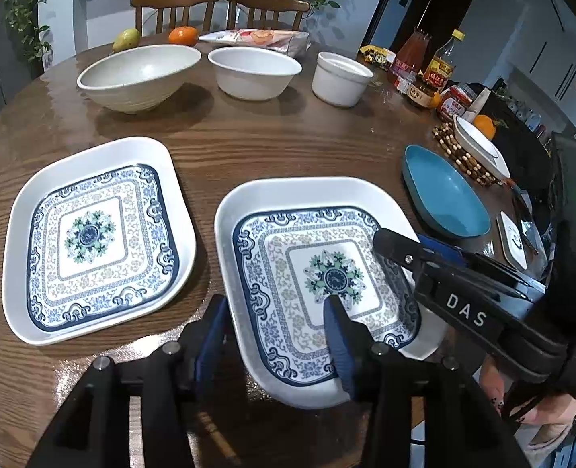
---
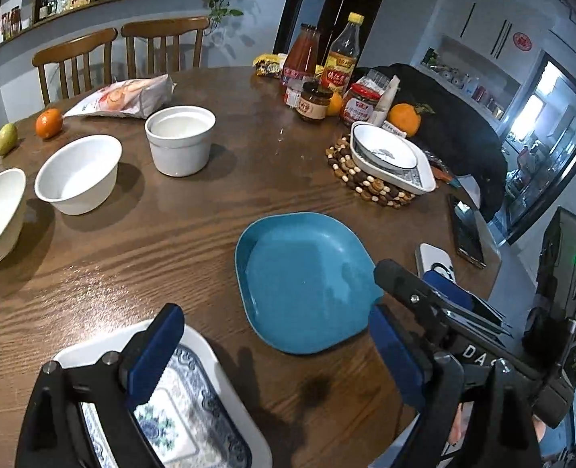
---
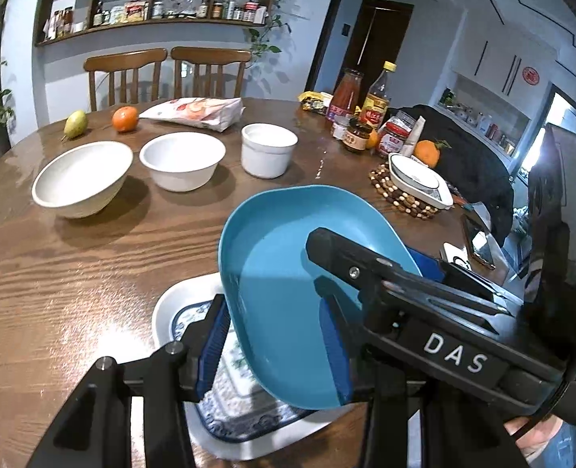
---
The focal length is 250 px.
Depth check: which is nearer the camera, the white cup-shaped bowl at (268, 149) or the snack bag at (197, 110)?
the white cup-shaped bowl
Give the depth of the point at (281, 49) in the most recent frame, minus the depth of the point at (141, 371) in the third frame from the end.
119.6cm
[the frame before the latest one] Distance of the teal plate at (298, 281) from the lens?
22.3cm
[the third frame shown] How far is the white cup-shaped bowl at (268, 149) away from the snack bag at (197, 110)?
21.9cm
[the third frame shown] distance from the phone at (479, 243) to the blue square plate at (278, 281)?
49.3cm
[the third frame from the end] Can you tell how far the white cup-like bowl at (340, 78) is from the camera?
27.1cm
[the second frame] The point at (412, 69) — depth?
67.4cm
